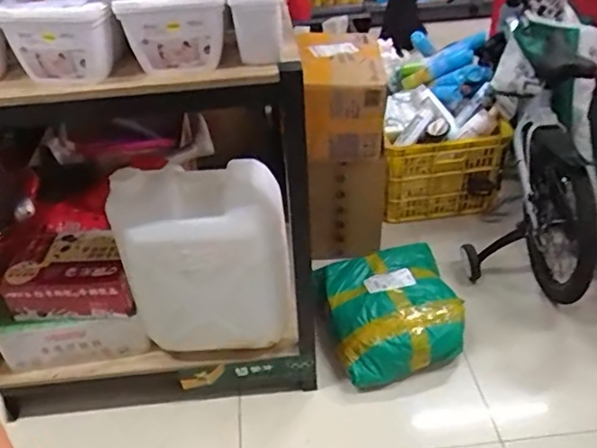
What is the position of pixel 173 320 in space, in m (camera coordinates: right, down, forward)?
(-0.273, 0.210, 1.191)

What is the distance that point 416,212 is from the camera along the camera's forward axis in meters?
1.797

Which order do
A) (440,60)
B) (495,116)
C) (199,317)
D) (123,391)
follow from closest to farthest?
(199,317) → (123,391) → (495,116) → (440,60)

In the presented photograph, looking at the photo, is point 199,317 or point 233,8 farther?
point 199,317

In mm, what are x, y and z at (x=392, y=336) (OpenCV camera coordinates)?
(222, 268, 1308)

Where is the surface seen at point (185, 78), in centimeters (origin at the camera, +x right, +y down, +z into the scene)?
(-18.0, -23.2, 87.4)

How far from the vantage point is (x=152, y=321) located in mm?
1211

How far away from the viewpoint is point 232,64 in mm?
878

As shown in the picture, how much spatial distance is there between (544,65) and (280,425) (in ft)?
3.493

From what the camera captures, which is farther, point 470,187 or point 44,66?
point 470,187

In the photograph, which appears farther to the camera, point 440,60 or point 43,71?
point 440,60

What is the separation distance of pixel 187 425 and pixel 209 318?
1.065ft

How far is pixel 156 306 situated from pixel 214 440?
1.173 feet

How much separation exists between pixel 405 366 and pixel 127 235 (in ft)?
2.355

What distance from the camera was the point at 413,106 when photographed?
1729mm

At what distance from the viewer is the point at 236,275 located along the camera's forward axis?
108.7 centimetres

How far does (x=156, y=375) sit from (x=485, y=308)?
0.891 meters

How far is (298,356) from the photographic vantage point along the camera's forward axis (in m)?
1.288

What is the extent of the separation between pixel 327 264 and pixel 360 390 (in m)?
0.381

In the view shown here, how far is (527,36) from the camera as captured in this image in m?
1.420

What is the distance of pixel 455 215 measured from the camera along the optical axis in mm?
1767

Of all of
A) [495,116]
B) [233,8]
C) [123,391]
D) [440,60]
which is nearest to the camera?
[233,8]

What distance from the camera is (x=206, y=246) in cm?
108.0
